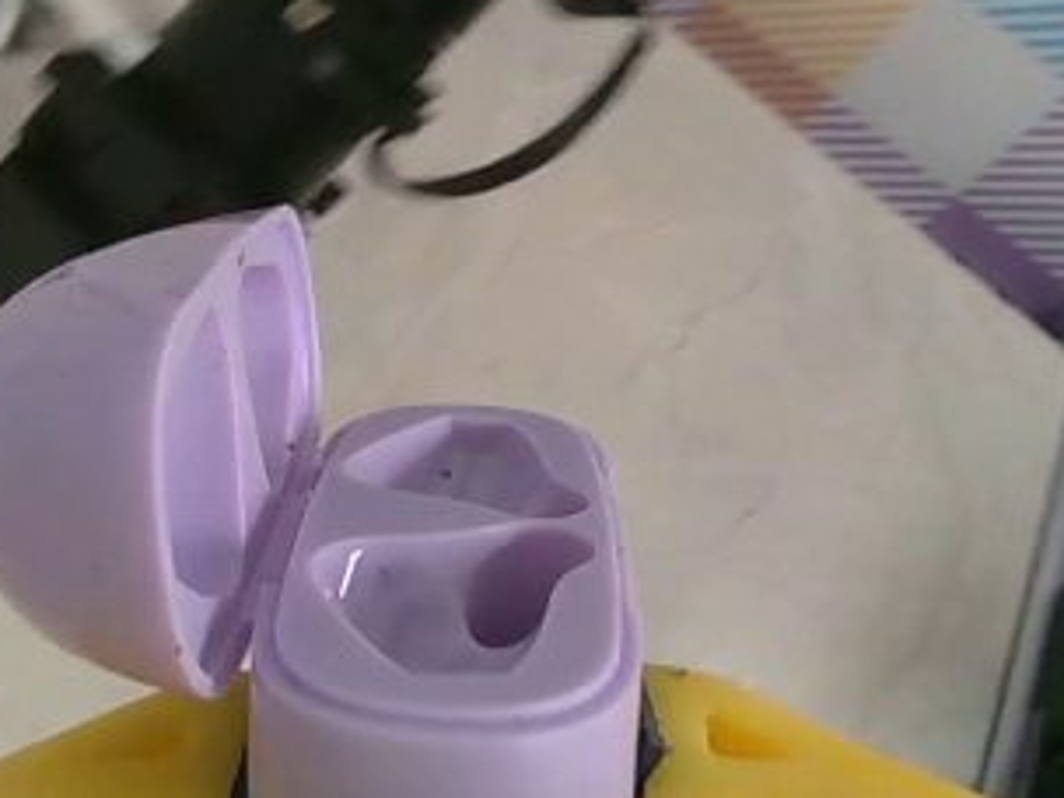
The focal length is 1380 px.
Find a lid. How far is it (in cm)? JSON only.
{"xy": [138, 414], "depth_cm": 6.8}
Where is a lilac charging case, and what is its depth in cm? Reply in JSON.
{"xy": [418, 579], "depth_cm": 7.6}
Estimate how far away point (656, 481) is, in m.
0.502
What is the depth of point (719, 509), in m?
0.509
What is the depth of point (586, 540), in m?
0.077
